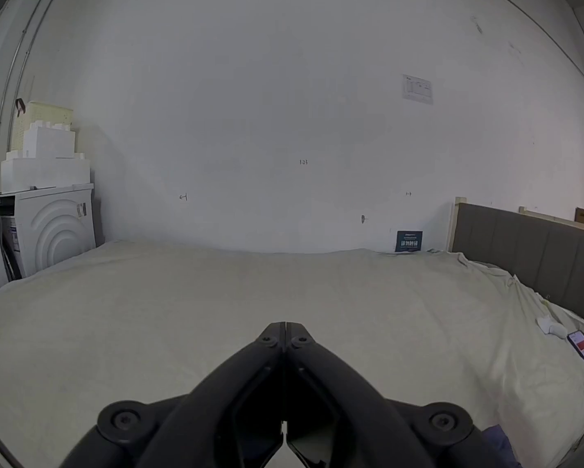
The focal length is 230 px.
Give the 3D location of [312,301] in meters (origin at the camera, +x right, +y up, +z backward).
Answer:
(0.061, -0.204, -0.683)

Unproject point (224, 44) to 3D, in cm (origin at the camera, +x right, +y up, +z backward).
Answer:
(-37.5, 106.4, -98.3)

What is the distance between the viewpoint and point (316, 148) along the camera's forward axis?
113.9cm

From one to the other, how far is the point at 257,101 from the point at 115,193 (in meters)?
1.016

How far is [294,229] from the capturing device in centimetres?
122.6

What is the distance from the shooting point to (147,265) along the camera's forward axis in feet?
2.712

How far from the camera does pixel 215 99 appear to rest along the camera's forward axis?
1061 mm

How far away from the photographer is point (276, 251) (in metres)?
1.245

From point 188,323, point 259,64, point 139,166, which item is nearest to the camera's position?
point 188,323

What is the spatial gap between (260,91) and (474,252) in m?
1.407

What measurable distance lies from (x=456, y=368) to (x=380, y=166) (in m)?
1.041

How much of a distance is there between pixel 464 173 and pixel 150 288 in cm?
173.8

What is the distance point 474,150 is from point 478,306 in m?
1.130

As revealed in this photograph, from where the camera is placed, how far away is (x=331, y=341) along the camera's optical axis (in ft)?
1.630

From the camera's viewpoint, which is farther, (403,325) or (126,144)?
(126,144)

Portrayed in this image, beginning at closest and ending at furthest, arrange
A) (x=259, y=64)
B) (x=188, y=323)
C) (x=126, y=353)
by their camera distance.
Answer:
(x=126, y=353) → (x=188, y=323) → (x=259, y=64)

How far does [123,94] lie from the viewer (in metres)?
1.010

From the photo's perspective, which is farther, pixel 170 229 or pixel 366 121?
pixel 170 229

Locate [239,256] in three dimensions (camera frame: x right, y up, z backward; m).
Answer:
(-0.247, -0.106, -1.068)

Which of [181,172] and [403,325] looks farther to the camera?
[181,172]

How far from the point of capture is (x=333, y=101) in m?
1.083

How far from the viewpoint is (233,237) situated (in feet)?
4.014

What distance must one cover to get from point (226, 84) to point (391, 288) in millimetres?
1249
